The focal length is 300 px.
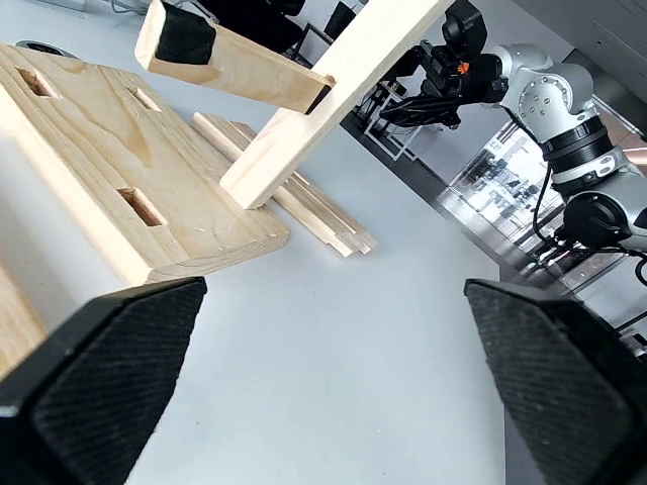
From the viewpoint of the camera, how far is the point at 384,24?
0.652 feet

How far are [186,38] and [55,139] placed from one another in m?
0.132

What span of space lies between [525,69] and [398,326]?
0.343 m

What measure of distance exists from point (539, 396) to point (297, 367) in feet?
0.553

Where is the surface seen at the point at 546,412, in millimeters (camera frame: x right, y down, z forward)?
(43, 29, 60)

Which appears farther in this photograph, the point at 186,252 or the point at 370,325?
the point at 370,325

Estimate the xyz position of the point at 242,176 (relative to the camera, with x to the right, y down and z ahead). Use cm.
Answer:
(-7.4, -7.5, 25.5)

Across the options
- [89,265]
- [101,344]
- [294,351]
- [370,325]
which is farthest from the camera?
[370,325]

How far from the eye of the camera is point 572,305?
6.2 cm

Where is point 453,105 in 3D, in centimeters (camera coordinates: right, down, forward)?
(15.3, -19.9, 38.2)

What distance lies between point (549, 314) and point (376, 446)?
181 mm

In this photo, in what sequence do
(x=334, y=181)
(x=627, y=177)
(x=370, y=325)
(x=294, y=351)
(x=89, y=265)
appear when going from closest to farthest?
1. (x=89, y=265)
2. (x=294, y=351)
3. (x=370, y=325)
4. (x=627, y=177)
5. (x=334, y=181)

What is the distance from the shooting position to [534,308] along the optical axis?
0.207 ft

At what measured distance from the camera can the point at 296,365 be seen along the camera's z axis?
0.696 feet

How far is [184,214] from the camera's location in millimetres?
213

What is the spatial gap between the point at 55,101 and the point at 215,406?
242 millimetres

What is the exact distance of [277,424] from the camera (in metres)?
0.176

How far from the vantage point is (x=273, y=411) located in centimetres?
17.9

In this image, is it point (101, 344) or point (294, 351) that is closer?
point (101, 344)

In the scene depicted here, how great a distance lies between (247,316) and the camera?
0.706 ft

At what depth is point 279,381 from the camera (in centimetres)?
19.5

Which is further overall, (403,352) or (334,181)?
(334,181)

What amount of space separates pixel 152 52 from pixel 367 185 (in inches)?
19.24
